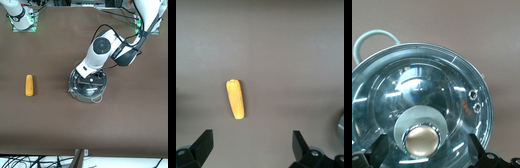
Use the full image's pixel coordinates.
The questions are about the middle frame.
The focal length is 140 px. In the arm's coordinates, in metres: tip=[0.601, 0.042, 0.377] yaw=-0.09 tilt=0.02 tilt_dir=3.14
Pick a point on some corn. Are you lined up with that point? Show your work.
Corn: pixel (236, 99)
Going straight down, the gripper lands at: (261, 88)
Gap right in the image ~ -0.094 m
Gap up in the image ~ -0.035 m
Image right, in the arm's axes = (cos(yaw), sin(yaw)) = (cos(-0.09), sin(-0.09)) = (0.996, -0.090)
Image up, in the arm's axes = (-sin(yaw), cos(yaw)) = (0.090, 0.996)
Move = gap right * image right + gap up * image up = -0.094 * (0.996, -0.090) + (-0.035) * (0.090, 0.996) = (-0.097, -0.026) m
Target = tip + move = (0.601, 0.042) + (-0.097, -0.026) = (0.504, 0.016) m
Distance to move = sqrt((-0.097)**2 + (-0.026)**2) = 0.100 m
Lined up (within 0.02 m)? 0.100 >= 0.02, so no
